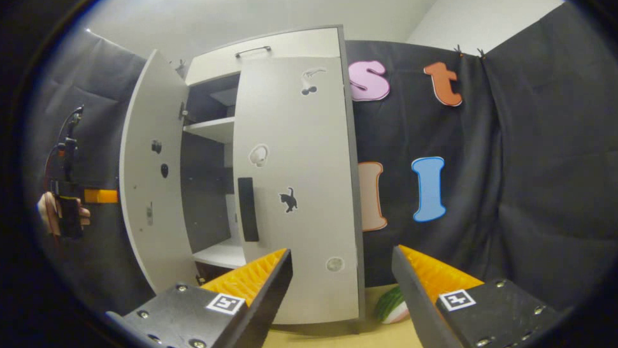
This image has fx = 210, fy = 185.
The estimated depth of the spot at (285, 222) from the camera is 45 cm.
The estimated depth of the spot at (452, 34) from the camera is 95 cm.
The estimated depth of the grey cabinet at (297, 187) from the camera is 45 cm.
The estimated depth of the spot at (423, 124) from the camera is 76 cm.
The estimated depth of the spot at (493, 110) from the camera is 66 cm.
